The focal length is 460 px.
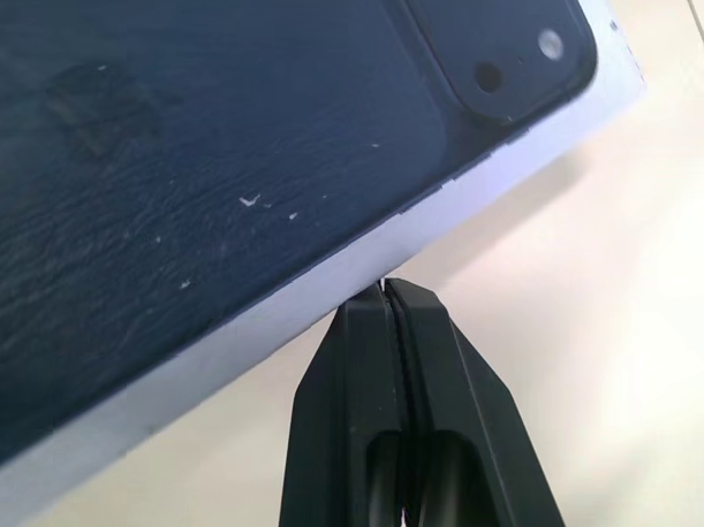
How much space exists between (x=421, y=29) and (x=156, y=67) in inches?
2.16

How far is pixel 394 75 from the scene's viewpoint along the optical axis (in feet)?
0.307

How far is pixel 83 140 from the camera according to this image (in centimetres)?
7.3

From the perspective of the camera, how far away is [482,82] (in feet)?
0.329

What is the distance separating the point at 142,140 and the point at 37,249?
24mm

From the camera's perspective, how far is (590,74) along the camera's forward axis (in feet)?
0.350

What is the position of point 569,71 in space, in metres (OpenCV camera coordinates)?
(0.050, -0.044, 0.105)

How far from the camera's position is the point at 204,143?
8.0cm

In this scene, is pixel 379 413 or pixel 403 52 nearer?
pixel 379 413

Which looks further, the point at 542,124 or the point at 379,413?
the point at 542,124

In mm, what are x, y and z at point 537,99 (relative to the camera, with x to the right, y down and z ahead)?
(42, -38, 104)

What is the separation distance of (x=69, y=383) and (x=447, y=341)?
0.061 metres

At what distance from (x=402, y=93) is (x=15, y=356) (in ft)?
0.276

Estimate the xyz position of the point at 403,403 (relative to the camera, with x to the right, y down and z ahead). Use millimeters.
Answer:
(8, 20, 66)

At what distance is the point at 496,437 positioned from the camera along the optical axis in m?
0.061

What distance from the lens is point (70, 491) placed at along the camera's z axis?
0.233 feet

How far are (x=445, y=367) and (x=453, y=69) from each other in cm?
6.5

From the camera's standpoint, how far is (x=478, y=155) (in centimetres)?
10.0

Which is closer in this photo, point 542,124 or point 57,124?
point 57,124

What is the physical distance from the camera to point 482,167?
9.7 centimetres
